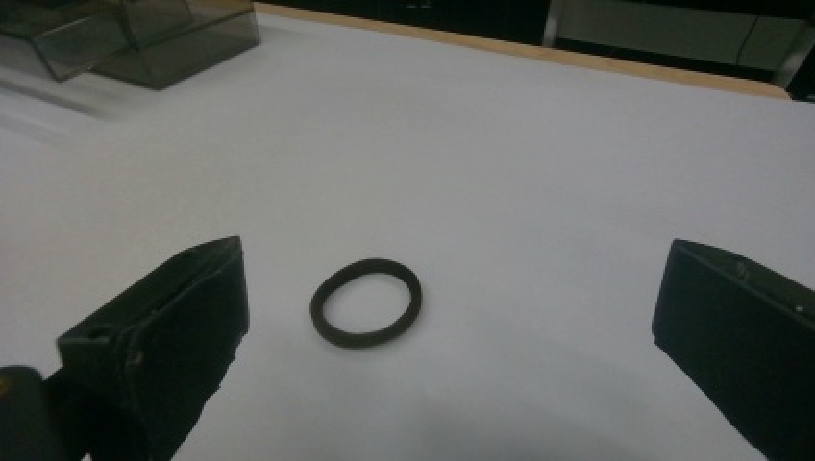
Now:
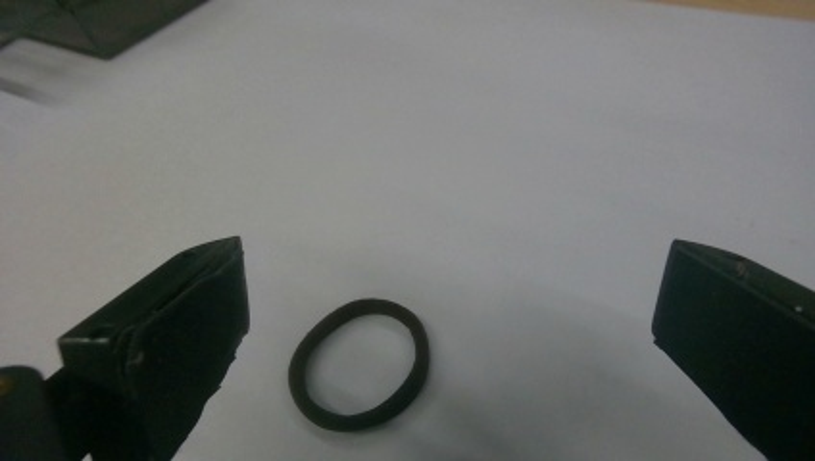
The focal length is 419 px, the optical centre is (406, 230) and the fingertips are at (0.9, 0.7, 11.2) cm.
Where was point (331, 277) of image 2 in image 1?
[346, 245]
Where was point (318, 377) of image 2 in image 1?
[332, 311]
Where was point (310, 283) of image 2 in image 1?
[328, 248]
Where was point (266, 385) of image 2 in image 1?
[291, 316]
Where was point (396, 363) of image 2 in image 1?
[396, 305]
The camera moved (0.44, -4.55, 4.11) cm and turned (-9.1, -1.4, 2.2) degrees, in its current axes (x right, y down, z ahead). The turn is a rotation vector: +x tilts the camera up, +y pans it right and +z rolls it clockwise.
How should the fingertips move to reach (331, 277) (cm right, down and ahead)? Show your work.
Same point in image 1: (346, 245)
Lens distortion: small
Without the rotation = (346, 245) rotated by (9.1, 1.4, -2.2) degrees = (355, 180)
Shift in y = 180 − 277 = -97 px
Pixels from centre = 180 − 230 = -50 px
Depth = (focal length × move down − pixels from centre × move ahead) / shift = (419 × (-4.55) − (-50) × 4.11) / (-97) = (-1906.45 − (-205.5)) / (-97) = -1700.95 / (-97) = 17.5 cm
Right of the camera = (x − centre x) × depth / focal length = (331 − 406) × 17.5 / 419 = -3.1 cm
Down from the camera = (y − centre y) × depth / focal length = (277 − 230) × 17.5 / 419 = 2.0 cm
Offset = (right, down, depth) − fingertips = (-3.1, 2.0, 17.5) − (0.9, 0.7, 11.2) = (-4.0, 1.3, 6.3) cm
Would closing now pinch that exact spot? no
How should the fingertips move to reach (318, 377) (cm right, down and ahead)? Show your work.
Same point in image 1: (332, 311)
Lens distortion: small
Without the rotation = (332, 311) rotated by (9.1, 1.4, -2.2) degrees = (346, 246)
Shift in y = 246 − 377 = -131 px
Pixels from centre = 246 − 230 = 16 px
Depth = (focal length × move down − pixels from centre × move ahead) / shift = (419 × (-4.55) − 16 × 4.11) / (-131) = (-1906.45 − 65.76) / (-131) = -1972.21 / (-131) = 15.1 cm
Right of the camera = (x − centre x) × depth / focal length = (318 − 406) × 15.1 / 419 = -3.2 cm
Down from the camera = (y − centre y) × depth / focal length = (377 − 230) × 15.1 / 419 = 5.3 cm
Offset = (right, down, depth) − fingertips = (-3.2, 5.3, 15.1) − (0.9, 0.7, 11.2) = (-4.1, 4.6, 3.9) cm
Would closing now pinch that exact spot? no
